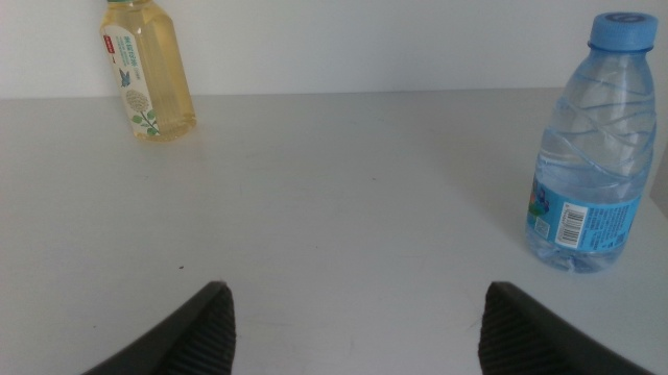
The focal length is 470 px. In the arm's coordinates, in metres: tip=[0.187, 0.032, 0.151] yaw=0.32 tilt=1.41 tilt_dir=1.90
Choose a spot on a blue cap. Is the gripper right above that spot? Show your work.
Blue cap: pixel (622, 29)
Going straight down, the gripper lands: below the image
Error right in the image ≈ 0.145 m
Error up in the image ≈ 0.172 m
Image right, in the arm's axes = (cos(yaw), sin(yaw)) = (cos(0.32), sin(0.32)) = (0.949, 0.315)
Image up, in the arm's axes = (-sin(yaw), cos(yaw)) = (-0.315, 0.949)
Move = error right × image right + error up × image up = 0.145 × (0.949, 0.315) + 0.172 × (-0.315, 0.949) = (0.083, 0.209) m
Goal = tip + move = (0.187, 0.032) + (0.083, 0.209) = (0.270, 0.241) m
Distance to move = √(0.083² + 0.209²) = 0.225 m
Lined up (within 0.02 m)? 0.225 ≥ 0.02, so no
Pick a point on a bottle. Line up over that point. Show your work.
Bottle: pixel (138, 32)
Going straight down, the gripper lands: below the image
Error right in the image ≈ -0.204 m
Error up in the image ≈ 0.392 m
Image right, in the arm's axes = (cos(yaw), sin(yaw)) = (cos(0.32), sin(0.32)) = (0.949, 0.315)
Image up, in the arm's axes = (-sin(yaw), cos(yaw)) = (-0.315, 0.949)
Move = error right × image right + error up × image up = -0.204 × (0.949, 0.315) + 0.392 × (-0.315, 0.949) = (-0.317, 0.308) m
Goal = tip + move = (0.187, 0.032) + (-0.317, 0.308) = (-0.130, 0.340) m
Distance to move = √((-0.317)² + 0.308²) = 0.442 m
Lined up to begin with (within 0.02 m)? 0.442 ≥ 0.02, so no
